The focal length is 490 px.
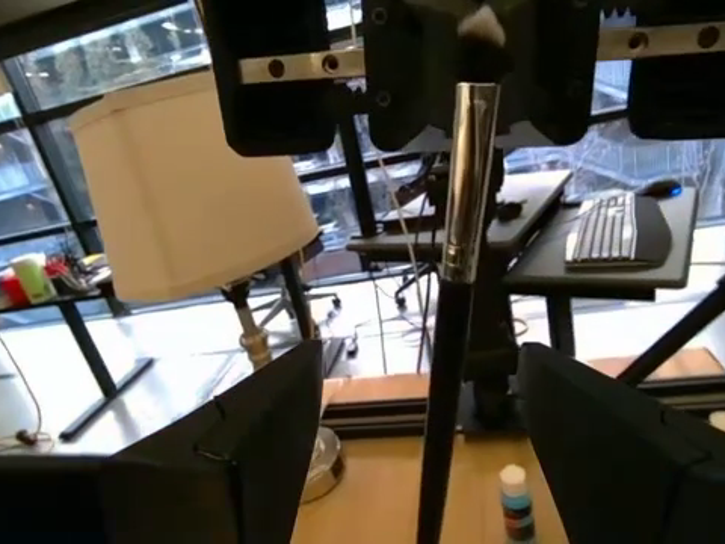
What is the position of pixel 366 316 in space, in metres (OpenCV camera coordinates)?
(0.024, 0.273, 2.998)

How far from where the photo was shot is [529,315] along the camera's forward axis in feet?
7.48

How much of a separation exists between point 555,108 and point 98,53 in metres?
3.88

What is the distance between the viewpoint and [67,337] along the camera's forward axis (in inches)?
151.78

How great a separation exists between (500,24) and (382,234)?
3.971ft

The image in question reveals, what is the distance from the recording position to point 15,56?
3.27 meters

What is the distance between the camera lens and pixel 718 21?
0.15 meters

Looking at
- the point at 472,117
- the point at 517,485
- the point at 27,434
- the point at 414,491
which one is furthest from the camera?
the point at 27,434

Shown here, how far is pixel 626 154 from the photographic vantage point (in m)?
2.92

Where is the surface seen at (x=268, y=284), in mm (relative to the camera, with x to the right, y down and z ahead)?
(-656, 91, 3428)

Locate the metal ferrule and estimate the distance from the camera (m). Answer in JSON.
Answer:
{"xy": [470, 112], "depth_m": 0.097}

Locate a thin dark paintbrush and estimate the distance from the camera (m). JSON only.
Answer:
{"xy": [449, 316], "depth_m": 0.113}

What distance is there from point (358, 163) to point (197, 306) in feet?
9.86

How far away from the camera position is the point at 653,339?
82.59 inches

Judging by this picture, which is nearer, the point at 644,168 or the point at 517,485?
the point at 517,485

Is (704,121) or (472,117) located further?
(704,121)

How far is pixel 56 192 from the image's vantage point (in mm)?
3757

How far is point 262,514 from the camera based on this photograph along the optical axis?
6.9 cm

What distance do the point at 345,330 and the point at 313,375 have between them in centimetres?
281.0
